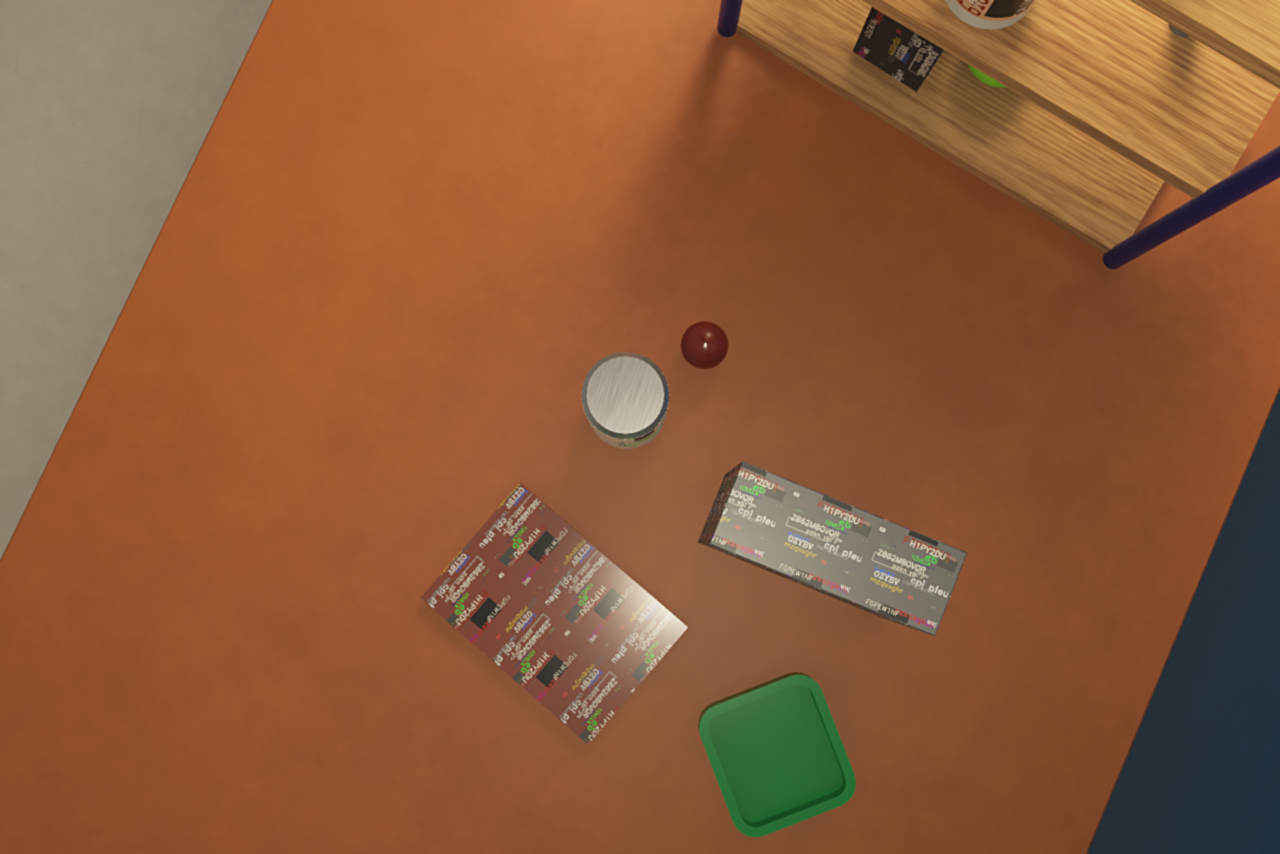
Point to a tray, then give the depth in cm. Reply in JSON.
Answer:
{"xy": [776, 754], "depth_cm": 110.2}

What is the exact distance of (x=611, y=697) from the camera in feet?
3.605

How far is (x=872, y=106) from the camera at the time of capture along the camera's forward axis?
1.132m

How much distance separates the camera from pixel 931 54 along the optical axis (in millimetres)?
1051

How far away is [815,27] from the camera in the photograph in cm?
113.7

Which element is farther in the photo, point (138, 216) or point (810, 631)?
point (138, 216)

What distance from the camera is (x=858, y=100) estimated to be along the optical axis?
113.7cm

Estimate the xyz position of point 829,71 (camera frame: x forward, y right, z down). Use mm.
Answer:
(1134, 160, -300)

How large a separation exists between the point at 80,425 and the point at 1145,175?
3.012 feet

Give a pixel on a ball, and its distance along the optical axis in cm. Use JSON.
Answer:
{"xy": [704, 345], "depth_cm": 109.3}

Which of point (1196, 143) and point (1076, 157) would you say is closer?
point (1196, 143)

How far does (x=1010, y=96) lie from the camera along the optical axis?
1132 mm

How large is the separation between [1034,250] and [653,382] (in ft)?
1.210

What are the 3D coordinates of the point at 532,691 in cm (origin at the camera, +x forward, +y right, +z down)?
(109.9, -8.8, 21.6)

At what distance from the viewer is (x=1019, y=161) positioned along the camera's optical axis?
112.7 cm

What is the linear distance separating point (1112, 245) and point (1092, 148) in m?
0.084

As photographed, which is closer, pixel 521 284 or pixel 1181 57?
pixel 1181 57

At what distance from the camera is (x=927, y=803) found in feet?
3.615

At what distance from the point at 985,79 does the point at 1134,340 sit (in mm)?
253
